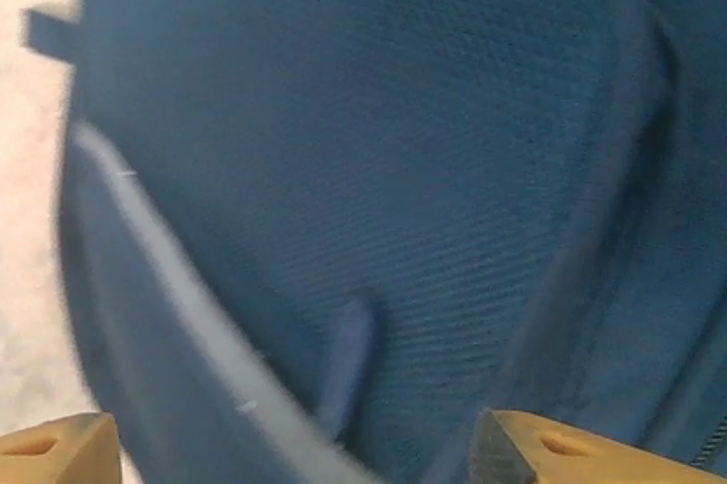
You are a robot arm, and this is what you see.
Q: If the camera pans steadily, which direction, right or left, makes the dark strap at [51, 34] drop out of view soonest?
A: right
Q: Pushing the dark strap at [51, 34] rightward: does that bring it nearer the image centre?
A: yes
